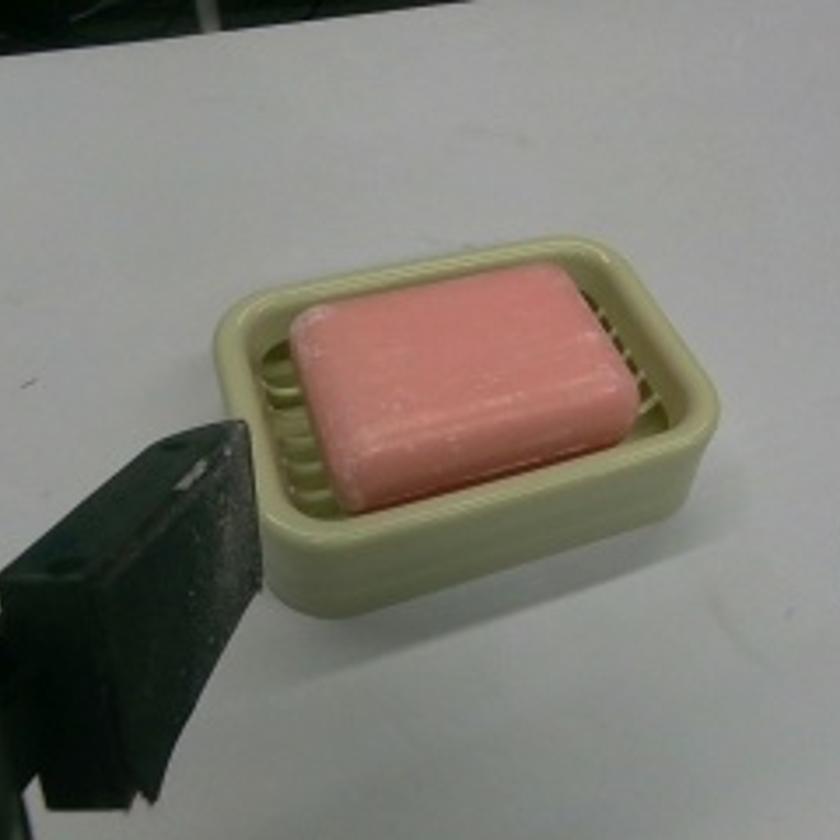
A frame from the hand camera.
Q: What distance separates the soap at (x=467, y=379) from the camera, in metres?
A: 0.178 metres.
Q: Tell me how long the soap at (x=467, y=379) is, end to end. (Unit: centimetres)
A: 7.5 centimetres.
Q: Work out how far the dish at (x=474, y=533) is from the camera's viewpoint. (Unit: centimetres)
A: 18.0 centimetres.
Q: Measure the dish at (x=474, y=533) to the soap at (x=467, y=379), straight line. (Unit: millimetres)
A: 36 millimetres.
